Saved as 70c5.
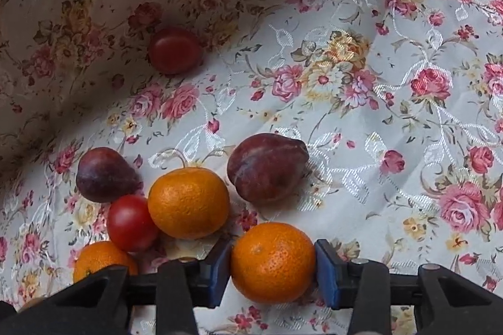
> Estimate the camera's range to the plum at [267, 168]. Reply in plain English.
The plum at [267, 168] appears at a camera distance of 6 inches.
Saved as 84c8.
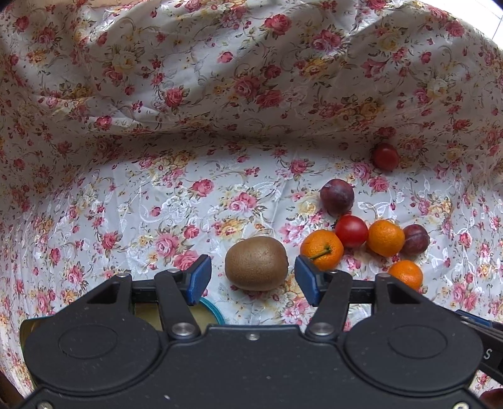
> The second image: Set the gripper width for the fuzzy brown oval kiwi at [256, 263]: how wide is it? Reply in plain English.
The true width of the fuzzy brown oval kiwi at [256, 263] is 2 inches.
